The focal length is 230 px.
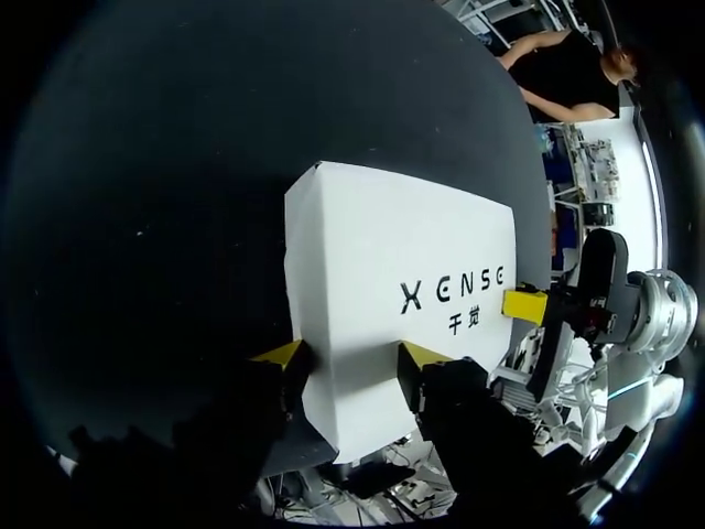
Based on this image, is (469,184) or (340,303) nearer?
(340,303)

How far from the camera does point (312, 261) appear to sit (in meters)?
0.092

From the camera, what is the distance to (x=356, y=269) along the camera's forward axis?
0.302 feet

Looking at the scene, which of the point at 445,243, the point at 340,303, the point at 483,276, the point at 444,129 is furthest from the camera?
the point at 444,129

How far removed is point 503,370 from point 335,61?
1.591 metres

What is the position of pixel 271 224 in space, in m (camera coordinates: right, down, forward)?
(-0.043, -0.018, 0.114)

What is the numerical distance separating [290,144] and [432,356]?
127mm

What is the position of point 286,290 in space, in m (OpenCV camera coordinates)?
(-0.036, 0.017, 0.119)

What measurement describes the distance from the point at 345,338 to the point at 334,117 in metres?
0.129

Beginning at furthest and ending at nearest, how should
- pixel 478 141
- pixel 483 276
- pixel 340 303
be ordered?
1. pixel 478 141
2. pixel 483 276
3. pixel 340 303

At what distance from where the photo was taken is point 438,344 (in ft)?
0.410

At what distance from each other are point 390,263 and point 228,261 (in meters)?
0.078

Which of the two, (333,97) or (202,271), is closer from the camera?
(202,271)

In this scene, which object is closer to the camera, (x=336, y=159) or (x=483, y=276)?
(x=336, y=159)

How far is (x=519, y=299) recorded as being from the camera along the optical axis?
0.181m

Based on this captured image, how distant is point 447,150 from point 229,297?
21.0cm

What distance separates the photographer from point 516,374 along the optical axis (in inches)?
40.38

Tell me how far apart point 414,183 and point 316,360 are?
0.316 ft

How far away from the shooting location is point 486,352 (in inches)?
6.77

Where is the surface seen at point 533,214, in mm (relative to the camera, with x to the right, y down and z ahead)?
(339, -84, 340)

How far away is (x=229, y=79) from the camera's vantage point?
9.2 cm

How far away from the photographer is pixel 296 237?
0.102 meters

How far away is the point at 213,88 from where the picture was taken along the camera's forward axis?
8.8 centimetres
